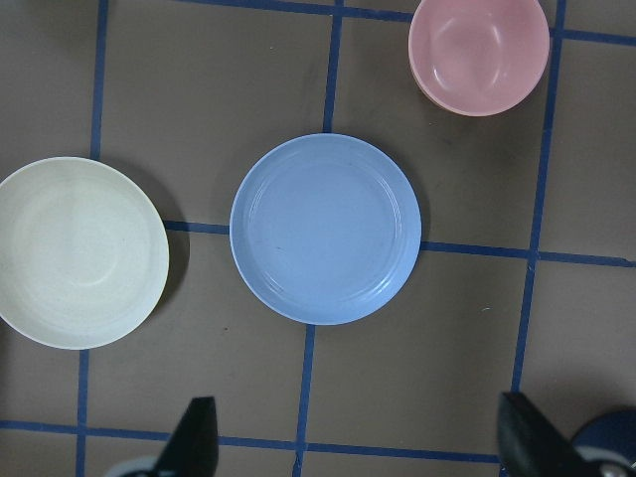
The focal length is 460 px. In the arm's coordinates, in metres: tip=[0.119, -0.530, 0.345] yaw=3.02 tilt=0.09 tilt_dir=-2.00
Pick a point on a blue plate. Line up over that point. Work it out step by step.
Blue plate: pixel (326, 229)
Going straight down, the gripper lands at: (323, 283)
Offset right in the image ≈ 0.004 m
Offset up in the image ≈ 0.060 m
Image right, in the arm's axes = (cos(yaw), sin(yaw)) = (cos(3.02), sin(3.02)) = (-0.993, 0.121)
Image up, in the arm's axes = (-sin(yaw), cos(yaw)) = (-0.121, -0.993)
Move = offset right · image right + offset up · image up = 0.004 · (-0.993, 0.121) + 0.060 · (-0.121, -0.993) = (-0.011, -0.059) m
Target = tip + move = (0.119, -0.530) + (-0.011, -0.059) = (0.108, -0.589) m
Length of the move = √((-0.011)² + (-0.059)²) = 0.060 m
Lined up to begin with (within 0.02 m)? 0.060 ≥ 0.02, so no
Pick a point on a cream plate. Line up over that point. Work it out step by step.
Cream plate: pixel (76, 253)
Going straight down, the gripper lands at: (323, 283)
Offset right in the image ≈ -0.266 m
Offset up in the image ≈ 0.040 m
Image right, in the arm's axes = (cos(yaw), sin(yaw)) = (cos(3.02), sin(3.02)) = (-0.993, 0.121)
Image up, in the arm's axes = (-sin(yaw), cos(yaw)) = (-0.121, -0.993)
Move = offset right · image right + offset up · image up = -0.266 · (-0.993, 0.121) + 0.040 · (-0.121, -0.993) = (0.259, -0.072) m
Target = tip + move = (0.119, -0.530) + (0.259, -0.072) = (0.378, -0.602) m
Length of the move = √(0.259² + (-0.072)²) = 0.269 m
Lined up to begin with (within 0.02 m)? 0.269 ≥ 0.02, so no
